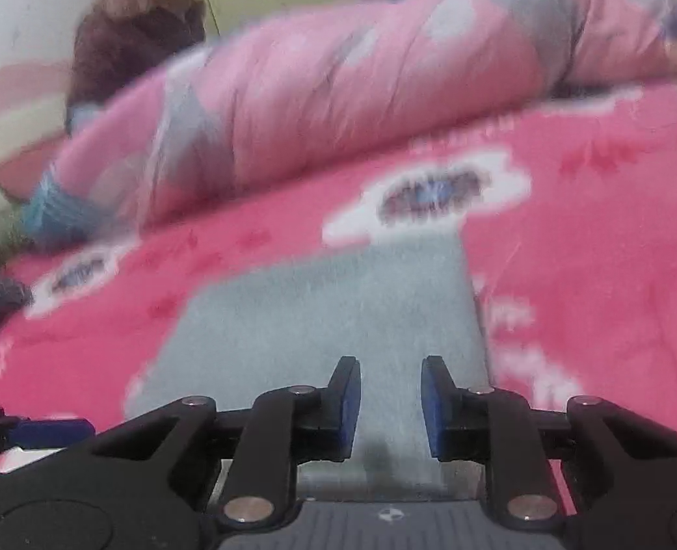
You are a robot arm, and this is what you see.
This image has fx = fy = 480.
Judging by eye, pixel (633, 472) is 5.7cm from the camera.
From pixel (423, 203) to pixel (633, 472) it is 50.2cm.
The depth of pixel (105, 223) is 85.3cm.
